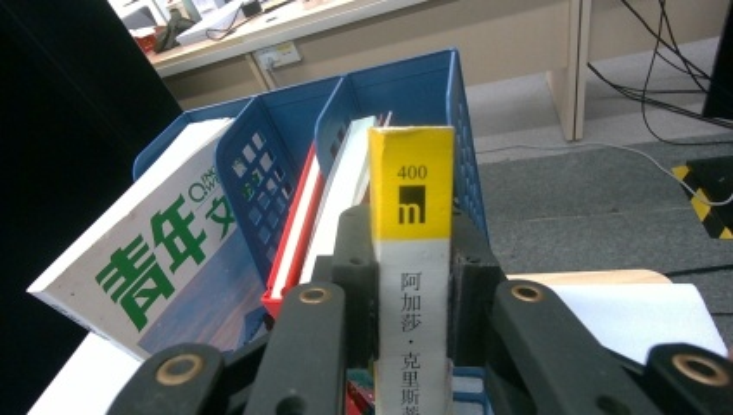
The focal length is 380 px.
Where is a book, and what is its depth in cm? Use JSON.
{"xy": [156, 263], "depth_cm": 27.7}
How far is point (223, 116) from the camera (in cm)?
33.6
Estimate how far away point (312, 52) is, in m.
1.48
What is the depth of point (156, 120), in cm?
141.9
